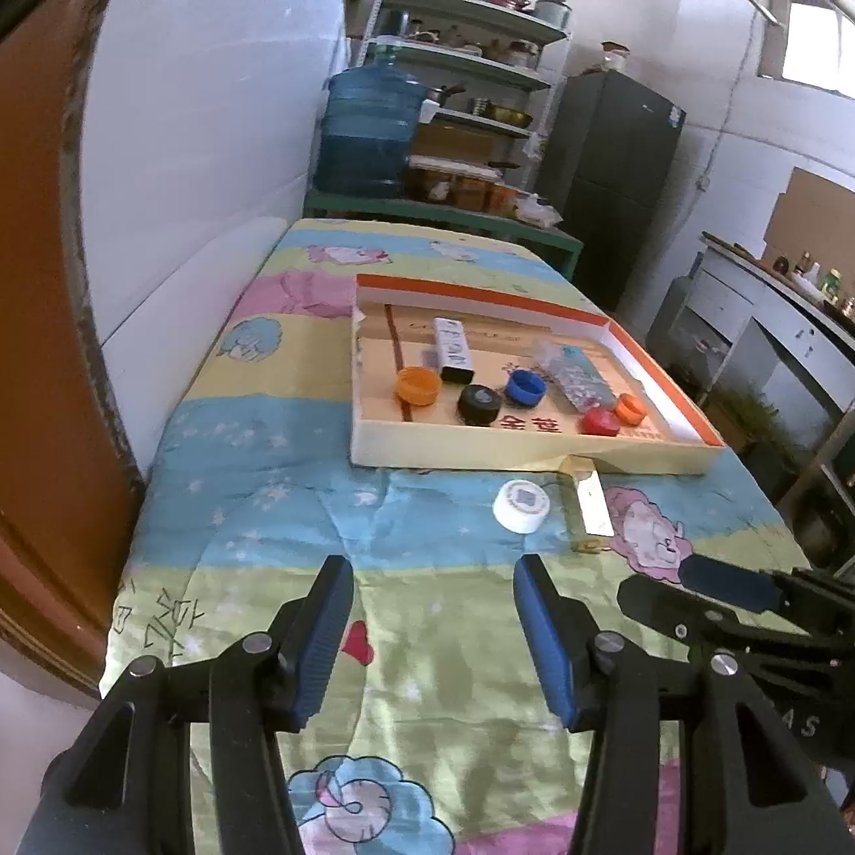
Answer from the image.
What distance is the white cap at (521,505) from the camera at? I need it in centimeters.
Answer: 21.0 cm.
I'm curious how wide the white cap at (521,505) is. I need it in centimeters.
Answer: 2.9 cm.
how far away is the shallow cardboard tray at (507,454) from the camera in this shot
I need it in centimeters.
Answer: 23.2 cm.
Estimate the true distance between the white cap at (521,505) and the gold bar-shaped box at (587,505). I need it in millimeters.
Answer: 39 mm.
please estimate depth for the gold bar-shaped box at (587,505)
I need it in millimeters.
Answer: 214 mm.
